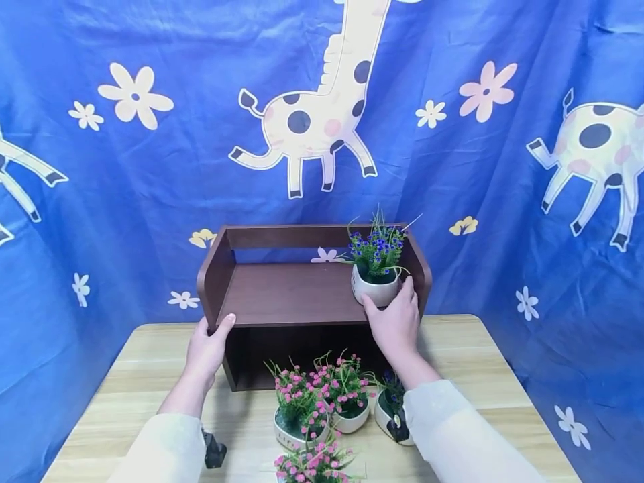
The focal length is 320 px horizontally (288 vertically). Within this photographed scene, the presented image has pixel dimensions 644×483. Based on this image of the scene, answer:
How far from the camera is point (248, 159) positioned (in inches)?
23.22

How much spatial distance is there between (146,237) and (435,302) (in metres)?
0.782

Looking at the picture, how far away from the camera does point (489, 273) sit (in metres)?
0.841

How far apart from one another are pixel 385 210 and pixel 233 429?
597 millimetres

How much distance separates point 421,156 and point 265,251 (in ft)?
1.343

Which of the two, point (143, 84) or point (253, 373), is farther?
point (253, 373)

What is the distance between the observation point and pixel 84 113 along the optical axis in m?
0.530

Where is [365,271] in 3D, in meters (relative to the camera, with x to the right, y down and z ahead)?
(0.085, 0.065, 0.615)

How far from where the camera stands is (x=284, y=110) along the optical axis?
0.541m

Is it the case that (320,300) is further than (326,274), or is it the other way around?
(326,274)

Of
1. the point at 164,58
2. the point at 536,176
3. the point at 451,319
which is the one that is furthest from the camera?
the point at 451,319

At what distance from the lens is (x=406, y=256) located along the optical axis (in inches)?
25.35

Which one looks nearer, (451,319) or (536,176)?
(536,176)

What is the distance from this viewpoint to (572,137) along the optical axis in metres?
0.543

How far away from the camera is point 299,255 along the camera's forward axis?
2.537ft

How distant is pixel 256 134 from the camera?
0.564m

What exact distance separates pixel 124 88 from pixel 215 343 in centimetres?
47.6

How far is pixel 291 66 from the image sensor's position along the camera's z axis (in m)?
0.495

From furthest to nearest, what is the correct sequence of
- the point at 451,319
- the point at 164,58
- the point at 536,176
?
the point at 451,319
the point at 536,176
the point at 164,58

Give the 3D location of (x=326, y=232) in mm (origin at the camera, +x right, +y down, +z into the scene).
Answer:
(10, -23, 723)

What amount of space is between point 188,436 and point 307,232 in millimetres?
446

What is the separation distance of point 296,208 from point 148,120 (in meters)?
0.309

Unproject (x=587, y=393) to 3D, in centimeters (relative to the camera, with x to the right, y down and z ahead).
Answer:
(48.2, 30.6, 56.3)
